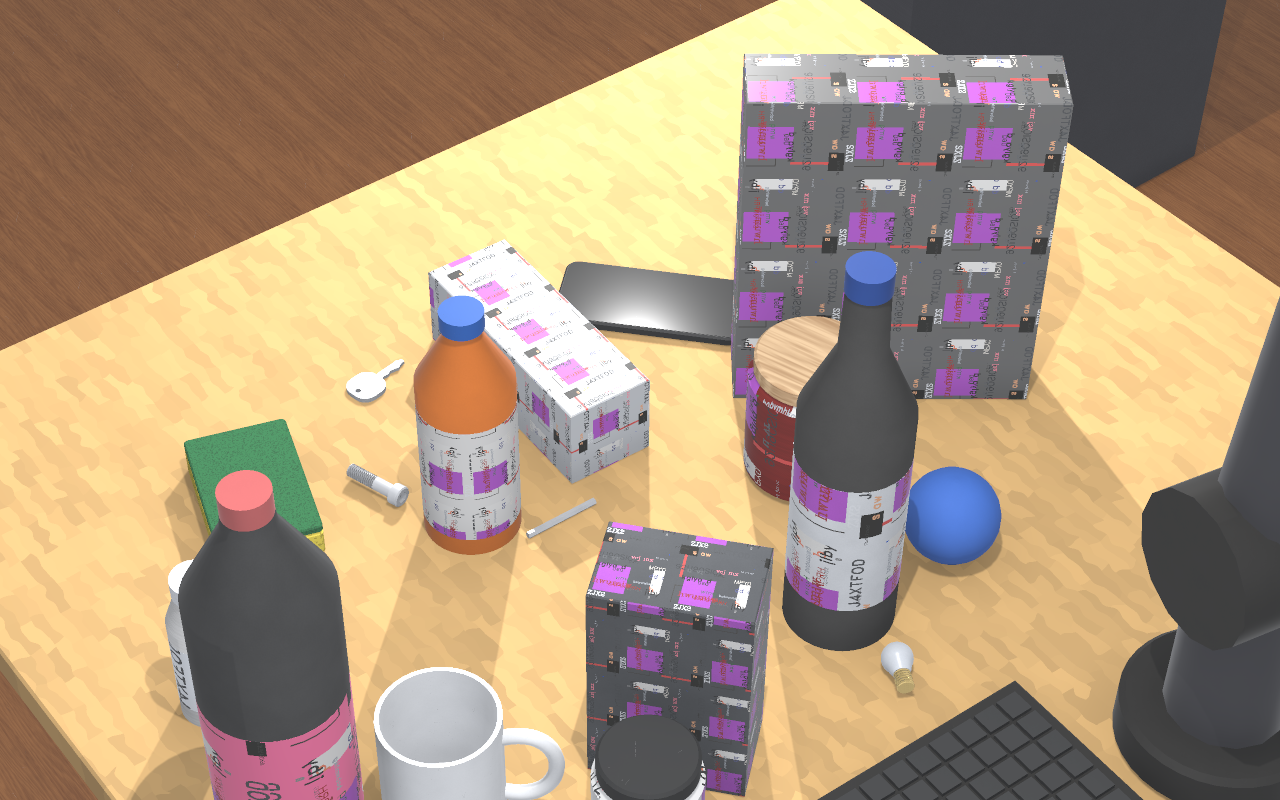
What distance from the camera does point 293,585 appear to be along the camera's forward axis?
51.49 inches

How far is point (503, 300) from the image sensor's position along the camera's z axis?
176.7 cm

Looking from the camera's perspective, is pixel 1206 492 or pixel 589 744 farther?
pixel 589 744

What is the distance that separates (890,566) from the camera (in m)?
1.576

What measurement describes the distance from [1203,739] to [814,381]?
33.0 centimetres

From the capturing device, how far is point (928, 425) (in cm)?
177.2

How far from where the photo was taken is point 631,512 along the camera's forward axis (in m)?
1.706

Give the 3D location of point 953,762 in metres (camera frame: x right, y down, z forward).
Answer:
(0.196, 0.227, 1.528)

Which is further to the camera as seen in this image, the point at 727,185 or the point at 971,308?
the point at 727,185

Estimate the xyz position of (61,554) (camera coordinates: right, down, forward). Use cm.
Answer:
(-39.7, 10.6, 167.3)

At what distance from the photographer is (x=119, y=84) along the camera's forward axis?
3.445 metres

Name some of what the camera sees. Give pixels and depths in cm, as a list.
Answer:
- box (680, 642): 144.0 cm

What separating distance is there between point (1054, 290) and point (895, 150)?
0.301 m

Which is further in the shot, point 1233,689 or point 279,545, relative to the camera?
point 1233,689

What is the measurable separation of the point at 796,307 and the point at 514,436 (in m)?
0.237

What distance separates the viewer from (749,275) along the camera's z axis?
67.27 inches

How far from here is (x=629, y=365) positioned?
67.64 inches

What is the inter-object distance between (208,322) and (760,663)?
579 mm
